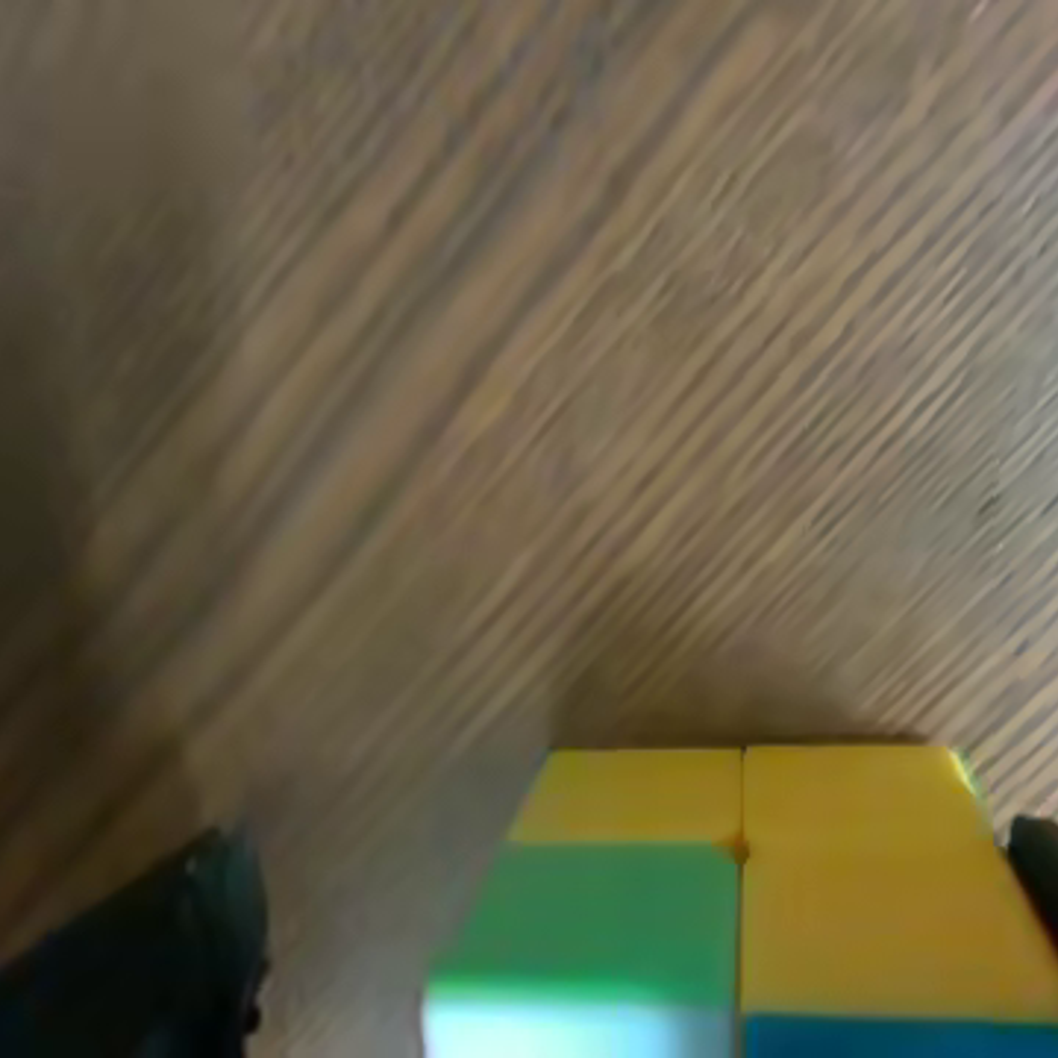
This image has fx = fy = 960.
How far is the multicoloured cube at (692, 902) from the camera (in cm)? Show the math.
Physical span ≈ 4.6 cm
Endpoints: (477, 902), (1024, 902)
Span in pixels = 1024 - 477 = 547 px
Depth = focal length · physical span / span in pixels = 960 · 4.6 / 547 = 8.1 cm
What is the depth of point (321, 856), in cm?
12.8
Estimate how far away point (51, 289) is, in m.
0.12
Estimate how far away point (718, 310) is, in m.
0.11
